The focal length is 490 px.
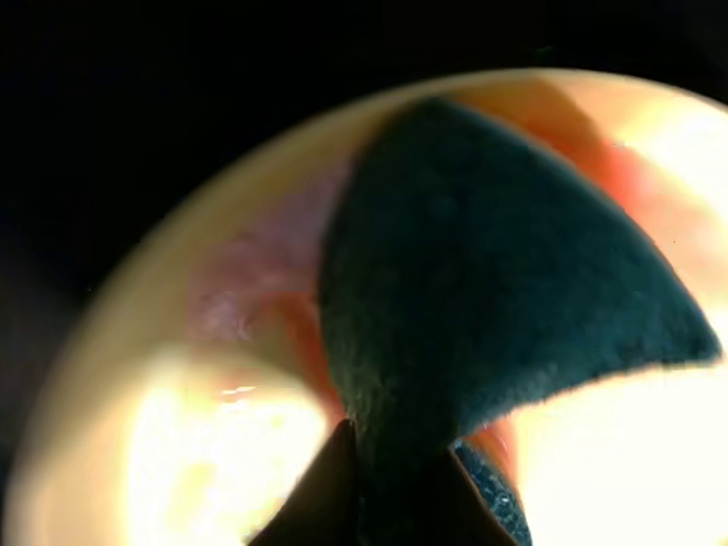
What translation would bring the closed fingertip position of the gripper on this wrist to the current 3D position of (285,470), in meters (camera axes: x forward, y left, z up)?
(0.015, 0.021, -0.010)

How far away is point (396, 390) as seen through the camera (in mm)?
78

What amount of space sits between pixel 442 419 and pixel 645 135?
7.2 centimetres

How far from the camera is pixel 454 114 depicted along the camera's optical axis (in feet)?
0.30

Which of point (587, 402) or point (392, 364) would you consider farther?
point (587, 402)

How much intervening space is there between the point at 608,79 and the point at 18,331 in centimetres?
12.5

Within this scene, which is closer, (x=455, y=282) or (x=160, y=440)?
(x=455, y=282)

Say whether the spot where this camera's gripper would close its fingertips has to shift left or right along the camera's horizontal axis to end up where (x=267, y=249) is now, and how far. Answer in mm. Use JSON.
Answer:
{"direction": "left", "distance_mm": 21}

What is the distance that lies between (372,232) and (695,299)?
84 millimetres

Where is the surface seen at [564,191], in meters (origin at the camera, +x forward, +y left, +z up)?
(0.094, -0.039, 0.016)

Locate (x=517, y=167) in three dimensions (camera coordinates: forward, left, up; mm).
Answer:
(91, -29, 20)

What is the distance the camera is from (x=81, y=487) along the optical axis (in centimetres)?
10.7

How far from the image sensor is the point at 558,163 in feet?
0.32

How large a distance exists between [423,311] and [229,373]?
0.149 feet

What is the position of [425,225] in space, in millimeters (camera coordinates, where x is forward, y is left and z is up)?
(87, -11, 8)

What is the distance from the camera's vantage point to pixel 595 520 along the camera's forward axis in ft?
0.42

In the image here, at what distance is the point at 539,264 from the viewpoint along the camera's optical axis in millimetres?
85

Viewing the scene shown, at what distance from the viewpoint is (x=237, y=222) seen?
0.09 m

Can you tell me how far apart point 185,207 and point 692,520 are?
0.525 ft

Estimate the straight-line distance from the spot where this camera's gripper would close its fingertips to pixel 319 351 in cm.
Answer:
2.3

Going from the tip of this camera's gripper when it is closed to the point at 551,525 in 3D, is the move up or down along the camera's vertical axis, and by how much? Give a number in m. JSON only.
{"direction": "down", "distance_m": 0.034}

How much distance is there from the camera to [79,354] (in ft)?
0.32

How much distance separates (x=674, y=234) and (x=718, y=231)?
0.033ft

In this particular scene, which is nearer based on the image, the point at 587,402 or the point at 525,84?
the point at 525,84

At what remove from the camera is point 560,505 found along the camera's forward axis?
12.7cm
